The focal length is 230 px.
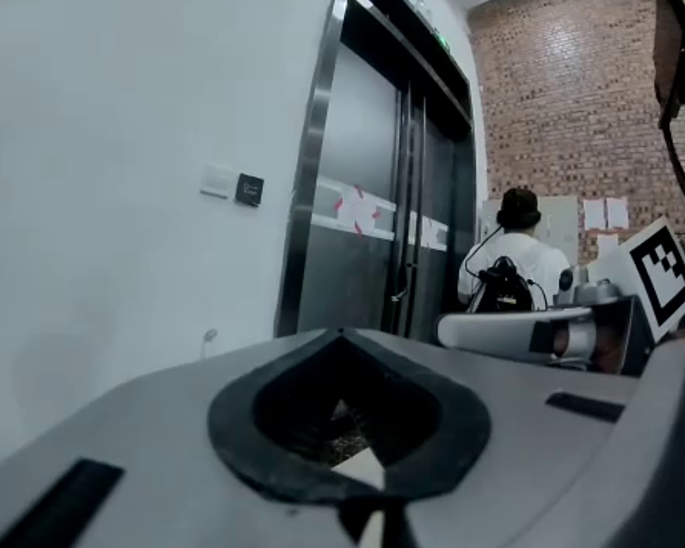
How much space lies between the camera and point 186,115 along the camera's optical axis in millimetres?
482

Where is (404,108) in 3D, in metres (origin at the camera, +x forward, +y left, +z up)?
(1.480, -0.504, 1.273)

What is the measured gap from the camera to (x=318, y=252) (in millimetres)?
1161

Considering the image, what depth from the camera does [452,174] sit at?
91.87 inches

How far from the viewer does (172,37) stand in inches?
14.24

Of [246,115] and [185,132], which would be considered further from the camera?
[246,115]

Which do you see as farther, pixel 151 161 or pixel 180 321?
pixel 180 321

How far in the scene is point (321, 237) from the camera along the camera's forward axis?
45.60 inches

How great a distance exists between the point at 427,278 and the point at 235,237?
1.800 metres

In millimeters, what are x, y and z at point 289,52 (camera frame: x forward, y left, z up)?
(634, 208, 850)

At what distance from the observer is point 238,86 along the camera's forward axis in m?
0.556

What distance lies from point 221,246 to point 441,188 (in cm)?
214.5

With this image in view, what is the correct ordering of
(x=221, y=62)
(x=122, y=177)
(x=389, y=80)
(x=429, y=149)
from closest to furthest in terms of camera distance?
(x=122, y=177), (x=221, y=62), (x=389, y=80), (x=429, y=149)

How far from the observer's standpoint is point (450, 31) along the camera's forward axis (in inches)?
74.23

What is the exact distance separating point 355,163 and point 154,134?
103.7 centimetres

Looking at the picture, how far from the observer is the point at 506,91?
2.304m

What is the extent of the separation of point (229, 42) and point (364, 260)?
1.275 metres

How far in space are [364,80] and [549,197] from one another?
2.660 meters

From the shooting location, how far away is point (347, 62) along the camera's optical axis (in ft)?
3.377

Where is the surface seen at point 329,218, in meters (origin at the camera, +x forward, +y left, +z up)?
(1.171, 0.068, 0.284)

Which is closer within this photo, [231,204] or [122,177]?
[122,177]

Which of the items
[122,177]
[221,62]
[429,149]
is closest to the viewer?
[122,177]

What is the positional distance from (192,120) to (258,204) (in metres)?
0.332
